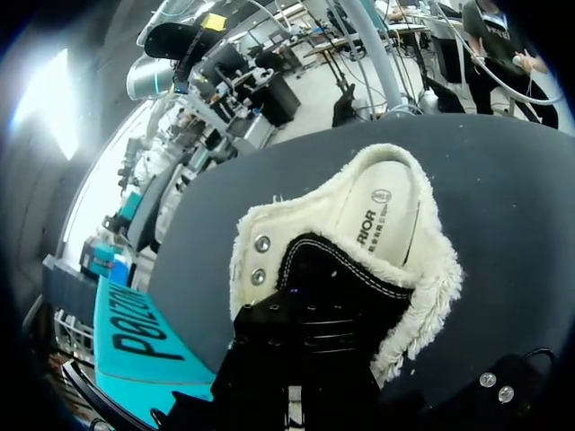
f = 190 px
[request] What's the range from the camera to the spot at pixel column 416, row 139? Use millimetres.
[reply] Its depth is about 175 millimetres.
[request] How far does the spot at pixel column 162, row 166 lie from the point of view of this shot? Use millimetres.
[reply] Roughly 3712 millimetres.
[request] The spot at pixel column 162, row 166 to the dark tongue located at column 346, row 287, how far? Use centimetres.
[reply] It comes to 503.4 centimetres.
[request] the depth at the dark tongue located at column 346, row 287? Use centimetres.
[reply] Somewhere near 9.3 centimetres.
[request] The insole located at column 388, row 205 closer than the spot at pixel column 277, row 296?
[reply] No.
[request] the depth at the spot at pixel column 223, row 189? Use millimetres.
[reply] The depth is 368 millimetres.
